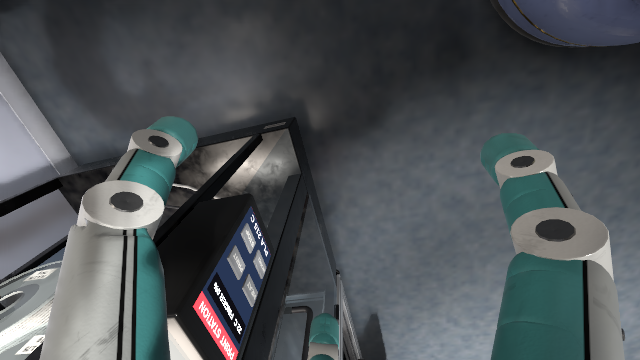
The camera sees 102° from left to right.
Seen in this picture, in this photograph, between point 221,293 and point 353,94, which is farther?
point 353,94

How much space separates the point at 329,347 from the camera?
14.6 cm

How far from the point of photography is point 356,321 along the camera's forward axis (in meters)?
1.20

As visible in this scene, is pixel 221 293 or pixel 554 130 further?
pixel 554 130

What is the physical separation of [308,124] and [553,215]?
76.7cm

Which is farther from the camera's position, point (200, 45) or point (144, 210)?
point (200, 45)

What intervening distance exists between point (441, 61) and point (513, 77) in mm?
201

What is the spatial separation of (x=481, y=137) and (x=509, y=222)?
84.0 cm

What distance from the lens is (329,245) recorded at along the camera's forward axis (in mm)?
935

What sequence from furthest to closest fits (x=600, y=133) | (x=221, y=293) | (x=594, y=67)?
(x=600, y=133) → (x=594, y=67) → (x=221, y=293)

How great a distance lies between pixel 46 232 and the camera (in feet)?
2.66

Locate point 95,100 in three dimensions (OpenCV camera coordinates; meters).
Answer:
(-0.702, -0.249, 0.820)

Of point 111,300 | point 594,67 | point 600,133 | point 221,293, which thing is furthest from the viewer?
point 600,133

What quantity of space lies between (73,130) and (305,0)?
2.820 feet

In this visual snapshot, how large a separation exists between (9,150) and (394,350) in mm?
1635

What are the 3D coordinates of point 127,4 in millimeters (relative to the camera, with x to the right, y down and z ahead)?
(-512, -466, 697)

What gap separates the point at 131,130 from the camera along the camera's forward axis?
2.809ft

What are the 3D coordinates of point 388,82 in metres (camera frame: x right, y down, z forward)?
(0.192, -0.274, 0.736)

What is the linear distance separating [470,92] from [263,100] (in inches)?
23.30

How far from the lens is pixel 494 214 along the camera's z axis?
0.90m

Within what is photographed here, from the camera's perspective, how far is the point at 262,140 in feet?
2.21

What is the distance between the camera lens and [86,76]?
789 mm

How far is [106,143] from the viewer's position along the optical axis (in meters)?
0.88
